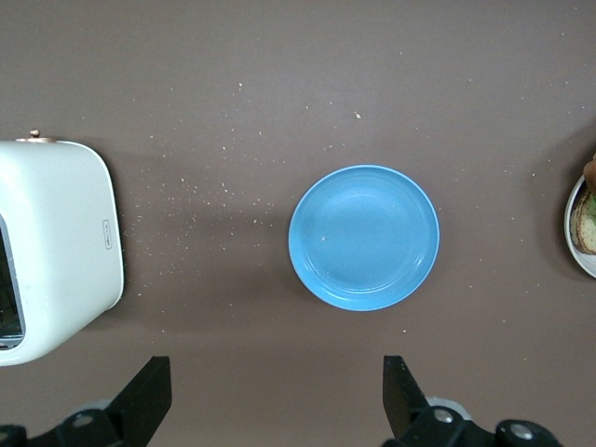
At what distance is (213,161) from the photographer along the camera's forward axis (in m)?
0.476

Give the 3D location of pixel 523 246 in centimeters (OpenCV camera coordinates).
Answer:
(31.3, 2.7, 50.4)

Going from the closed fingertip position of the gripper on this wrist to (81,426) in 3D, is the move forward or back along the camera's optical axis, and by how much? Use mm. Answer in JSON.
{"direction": "back", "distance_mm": 64}

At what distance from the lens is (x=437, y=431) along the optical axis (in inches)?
3.81

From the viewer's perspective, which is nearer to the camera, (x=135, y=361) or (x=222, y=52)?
(x=222, y=52)

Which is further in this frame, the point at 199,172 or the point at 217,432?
the point at 217,432

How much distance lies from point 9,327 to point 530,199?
2.089ft

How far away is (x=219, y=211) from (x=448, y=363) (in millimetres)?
406

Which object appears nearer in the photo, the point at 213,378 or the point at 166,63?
the point at 166,63

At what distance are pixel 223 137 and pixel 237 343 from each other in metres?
0.295

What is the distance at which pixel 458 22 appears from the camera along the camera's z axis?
0.443 m

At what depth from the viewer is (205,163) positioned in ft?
1.562

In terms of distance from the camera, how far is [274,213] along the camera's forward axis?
1.612 feet

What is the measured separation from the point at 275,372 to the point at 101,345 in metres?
0.261

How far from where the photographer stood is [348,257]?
1.633 feet

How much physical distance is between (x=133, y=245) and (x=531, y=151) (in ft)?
1.816

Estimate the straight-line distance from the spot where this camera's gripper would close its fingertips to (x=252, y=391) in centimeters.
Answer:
43.2

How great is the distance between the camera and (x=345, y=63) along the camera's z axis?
45.2 centimetres

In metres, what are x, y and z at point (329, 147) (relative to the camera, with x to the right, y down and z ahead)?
(0.037, -0.105, 0.474)

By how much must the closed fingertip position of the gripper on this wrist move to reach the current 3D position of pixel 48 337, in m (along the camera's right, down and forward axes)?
(-0.242, 0.048, 0.194)

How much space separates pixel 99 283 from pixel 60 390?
9.69 inches

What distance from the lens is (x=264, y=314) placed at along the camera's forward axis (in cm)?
52.2

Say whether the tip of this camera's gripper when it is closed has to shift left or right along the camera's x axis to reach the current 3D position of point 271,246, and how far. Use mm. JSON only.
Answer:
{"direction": "left", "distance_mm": 31}

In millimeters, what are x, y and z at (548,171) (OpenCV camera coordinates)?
(333, -75, 482)

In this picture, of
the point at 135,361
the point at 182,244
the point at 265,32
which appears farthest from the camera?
the point at 135,361

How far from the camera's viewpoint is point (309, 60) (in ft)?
1.480

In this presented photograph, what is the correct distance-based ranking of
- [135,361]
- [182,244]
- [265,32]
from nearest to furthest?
[265,32] < [182,244] < [135,361]
